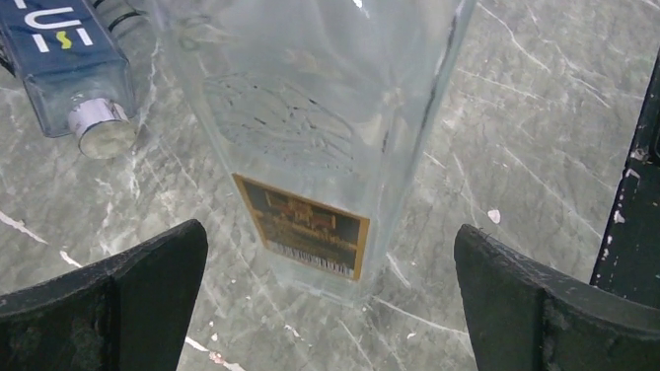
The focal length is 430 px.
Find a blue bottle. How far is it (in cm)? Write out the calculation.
Location: (69, 61)
Endpoints: (14, 69), (104, 26)
Span in the image = √((104 − 14)² + (69 − 26)²) = 100 px
Real span ≈ 6.2 cm
Depth = focal length × real span / span in the image = 430 × 6.2 / 100 = 26.7 cm
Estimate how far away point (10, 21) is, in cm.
26.7
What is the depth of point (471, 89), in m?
0.352
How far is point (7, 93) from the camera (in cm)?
34.3
